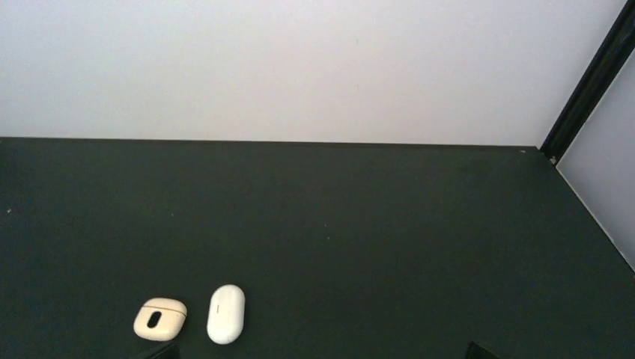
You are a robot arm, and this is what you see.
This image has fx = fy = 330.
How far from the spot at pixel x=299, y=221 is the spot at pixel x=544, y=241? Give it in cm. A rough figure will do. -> ~35 centimetres
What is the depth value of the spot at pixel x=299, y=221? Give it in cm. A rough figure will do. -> ~49 centimetres
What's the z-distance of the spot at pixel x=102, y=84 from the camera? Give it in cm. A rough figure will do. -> ~58 centimetres
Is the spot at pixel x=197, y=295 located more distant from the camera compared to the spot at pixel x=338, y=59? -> no
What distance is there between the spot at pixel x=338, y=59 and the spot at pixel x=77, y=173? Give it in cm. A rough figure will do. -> ~50 centimetres
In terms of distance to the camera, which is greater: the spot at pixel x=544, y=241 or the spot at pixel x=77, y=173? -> the spot at pixel x=77, y=173
